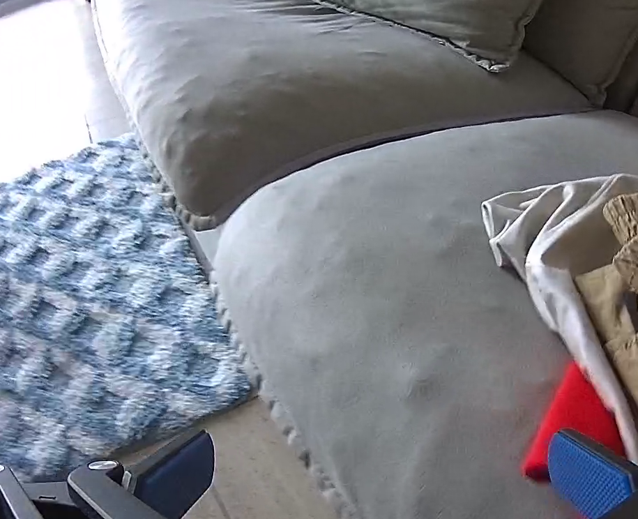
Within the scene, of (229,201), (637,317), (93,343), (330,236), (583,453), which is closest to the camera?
(583,453)

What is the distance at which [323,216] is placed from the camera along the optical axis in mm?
389

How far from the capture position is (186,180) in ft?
1.777

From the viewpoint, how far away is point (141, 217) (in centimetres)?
97.6

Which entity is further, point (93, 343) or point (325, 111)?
point (93, 343)

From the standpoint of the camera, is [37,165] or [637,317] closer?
[637,317]

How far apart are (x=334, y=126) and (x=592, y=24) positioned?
0.414m

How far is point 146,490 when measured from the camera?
0.319 ft

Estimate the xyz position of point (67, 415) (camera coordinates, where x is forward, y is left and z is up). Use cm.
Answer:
(65.8, 36.6, -21.0)

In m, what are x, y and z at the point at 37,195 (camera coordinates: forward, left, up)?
(1.047, 0.639, 0.155)

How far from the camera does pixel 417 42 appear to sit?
641 millimetres

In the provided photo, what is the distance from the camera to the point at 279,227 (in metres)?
0.400

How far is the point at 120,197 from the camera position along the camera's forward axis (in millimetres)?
1025

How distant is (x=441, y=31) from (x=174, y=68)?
1.156 ft

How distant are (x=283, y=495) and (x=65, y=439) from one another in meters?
0.316

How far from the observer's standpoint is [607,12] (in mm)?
586

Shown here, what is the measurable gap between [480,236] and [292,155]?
23.4cm

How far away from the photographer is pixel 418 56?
611 mm

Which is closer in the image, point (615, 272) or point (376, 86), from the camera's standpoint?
point (615, 272)

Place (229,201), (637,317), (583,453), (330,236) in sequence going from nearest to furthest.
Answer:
(583,453) → (637,317) → (330,236) → (229,201)

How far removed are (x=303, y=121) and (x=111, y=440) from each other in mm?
475

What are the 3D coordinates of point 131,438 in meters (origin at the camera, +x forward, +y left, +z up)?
(0.636, 0.257, -0.231)

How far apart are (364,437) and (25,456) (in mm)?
575
